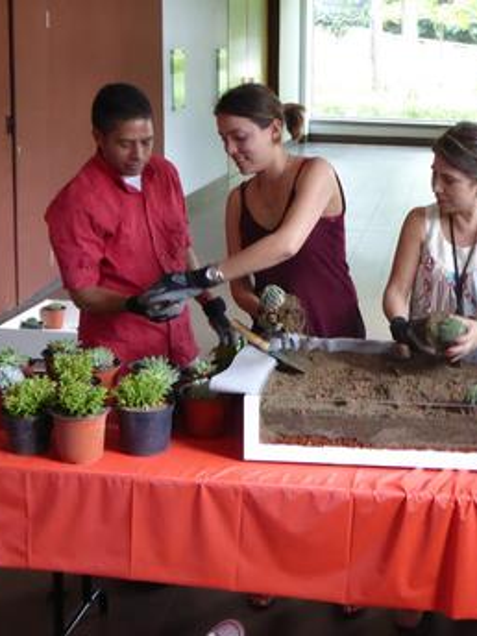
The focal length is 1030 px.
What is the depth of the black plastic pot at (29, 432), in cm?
188.8
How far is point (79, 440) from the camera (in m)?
1.85
